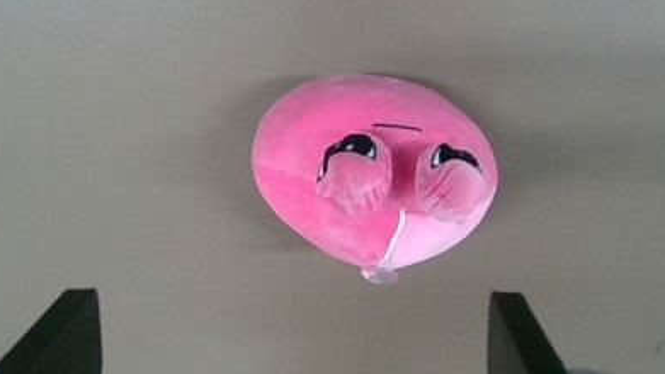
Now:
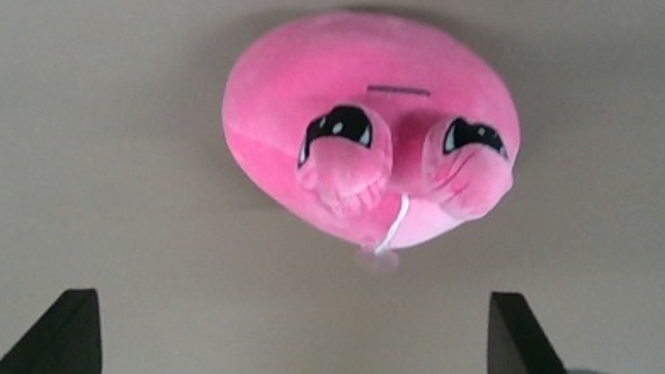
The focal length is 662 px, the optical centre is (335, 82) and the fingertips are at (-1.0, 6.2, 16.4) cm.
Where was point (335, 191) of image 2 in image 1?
[348, 191]
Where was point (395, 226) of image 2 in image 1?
[394, 239]
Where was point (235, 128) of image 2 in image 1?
[263, 162]
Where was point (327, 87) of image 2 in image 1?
[340, 124]
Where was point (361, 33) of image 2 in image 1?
[367, 85]
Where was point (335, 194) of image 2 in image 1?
[348, 194]
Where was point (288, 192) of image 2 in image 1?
[306, 215]
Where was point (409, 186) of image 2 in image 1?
[405, 202]
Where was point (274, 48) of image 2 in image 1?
[297, 98]
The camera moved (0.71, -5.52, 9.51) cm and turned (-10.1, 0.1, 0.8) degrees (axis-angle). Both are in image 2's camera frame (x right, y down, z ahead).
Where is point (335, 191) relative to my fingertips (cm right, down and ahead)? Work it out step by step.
In image 1: (348, 191)
Lens distortion: small
Without the rotation = (348, 191) rotated by (10.1, -0.1, -0.8) degrees = (347, 73)
Shift in y = 73 - 191 = -118 px
Pixels from centre = 73 - 82 = -9 px
Depth = (focal length × move down - pixels from centre × move ahead) / shift = (662 × (-5.52) - (-9) × 9.51) / (-118) = (-3654.24 - (-85.59)) / (-118) = -3568.65 / (-118) = 30.2 cm
Right of the camera = (x - centre x) × depth / focal length = (335 - 335) × 30.2 / 662 = 0.0 cm
Down from the camera = (y - centre y) × depth / focal length = (191 - 82) × 30.2 / 662 = 5.0 cm
From the fingertips = (right, down, depth) - fingertips = (0.0, 5.0, 30.2) - (-1.0, 6.2, 16.4) = (1.0, -1.2, 13.8) cm
If I closed now, would that point be between the fingertips? no
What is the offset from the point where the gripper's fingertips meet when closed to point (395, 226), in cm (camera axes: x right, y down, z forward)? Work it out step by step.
In image 1: (394, 239)
Lens distortion: small
Without the rotation = (394, 239) rotated by (10.1, -0.1, -0.8) degrees = (393, 119)
Shift in y = 119 - 226 = -107 px
Pixels from centre = 119 - 82 = 37 px
Depth = (focal length × move down - pixels from centre × move ahead) / shift = (662 × (-5.52) - 37 × 9.51) / (-107) = (-3654.24 - 351.87) / (-107) = -4006.11 / (-107) = 37.4 cm
Right of the camera = (x - centre x) × depth / focal length = (395 - 335) × 37.4 / 662 = 3.4 cm
Down from the camera = (y - centre y) × depth / focal length = (226 - 82) × 37.4 / 662 = 8.1 cm
From the fingertips = (right, down, depth) - fingertips = (3.4, 8.1, 37.4) - (-1.0, 6.2, 16.4) = (4.4, 1.9, 21.0) cm
If I closed now, would that point be between the fingertips? no
